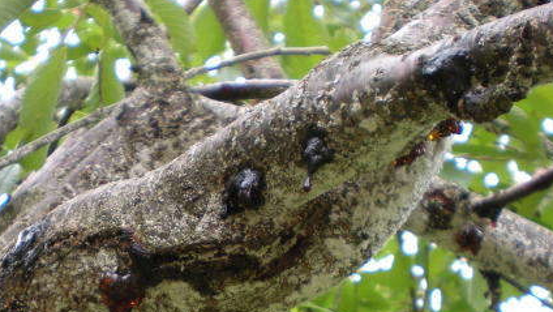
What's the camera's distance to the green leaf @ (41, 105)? 41.9 in.
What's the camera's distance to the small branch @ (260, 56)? 45.2 in.
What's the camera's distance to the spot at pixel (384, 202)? 30.6 in.
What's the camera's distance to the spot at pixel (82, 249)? 31.1 in.
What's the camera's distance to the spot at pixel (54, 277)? 31.3 in.
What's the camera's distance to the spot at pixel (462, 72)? 25.4 in.
